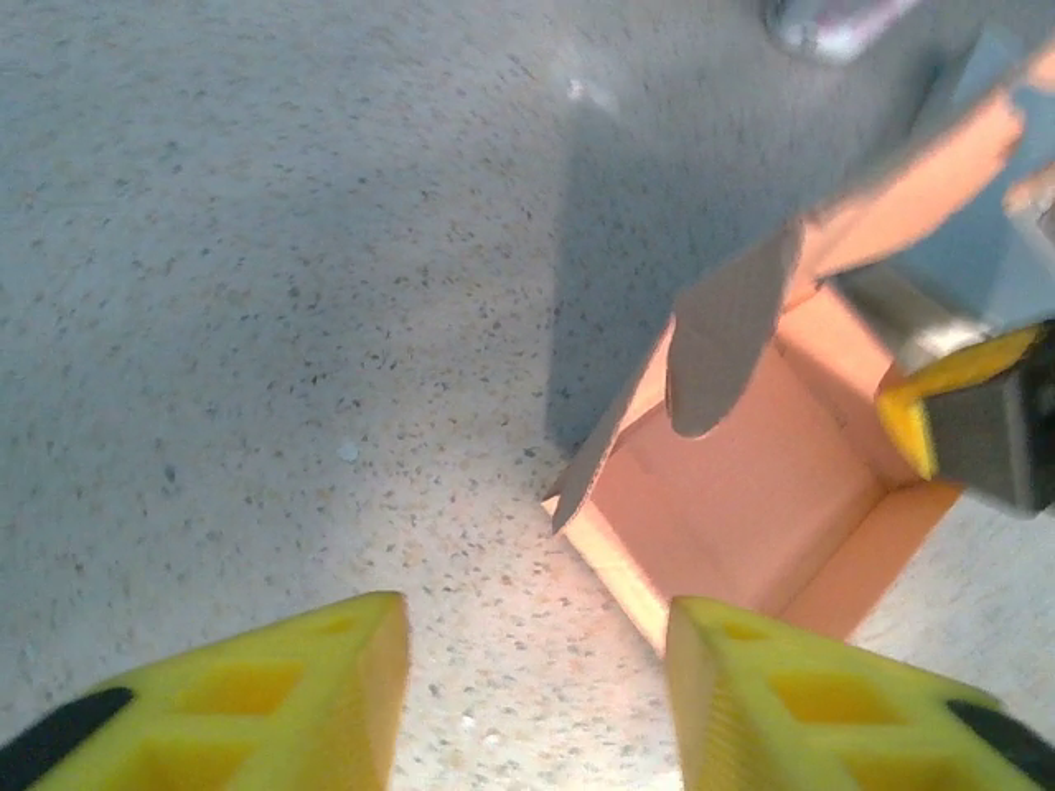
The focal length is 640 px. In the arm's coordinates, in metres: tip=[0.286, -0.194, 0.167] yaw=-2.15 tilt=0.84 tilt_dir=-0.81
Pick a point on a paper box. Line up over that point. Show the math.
Paper box: at (742, 478)
Where the gripper would land: (433, 622)
Offset right in the picture ≈ 0.134 m
Offset up in the picture ≈ 0.062 m
Picture right, in the arm's axes = (cos(yaw), sin(yaw)) = (cos(-2.15), sin(-2.15)) = (-0.547, -0.837)
Picture up, in the arm's axes = (-sin(yaw), cos(yaw)) = (0.837, -0.547)
Move = offset right × picture right + offset up × picture up = 0.134 × (-0.547, -0.837) + 0.062 × (0.837, -0.547) = (-0.021, -0.146) m
New position = tip + move = (0.286, -0.194) + (-0.021, -0.146) = (0.265, -0.340) m
Length of the move = √((-0.021)² + (-0.146)²) = 0.148 m
Lined up before the move (within 0.02 m)? 0.148 ≥ 0.02, so no
